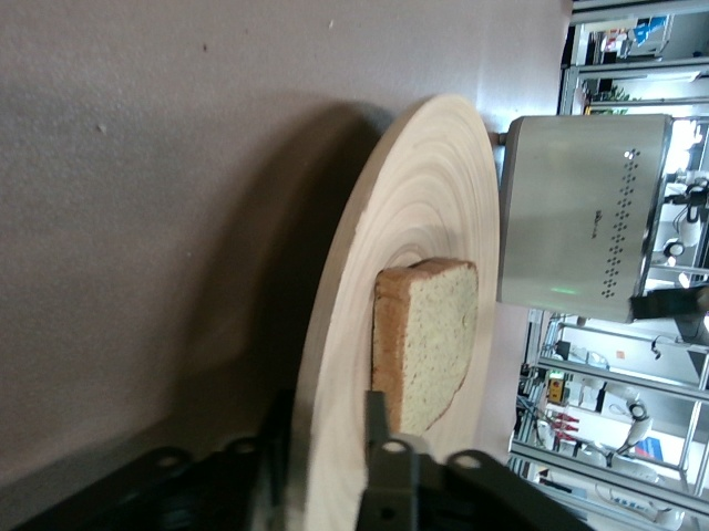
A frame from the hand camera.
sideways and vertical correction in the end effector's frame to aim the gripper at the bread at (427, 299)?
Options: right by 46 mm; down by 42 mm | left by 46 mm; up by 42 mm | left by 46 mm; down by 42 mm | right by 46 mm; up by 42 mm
right by 46 mm; up by 42 mm
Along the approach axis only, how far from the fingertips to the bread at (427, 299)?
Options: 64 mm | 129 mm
64 mm
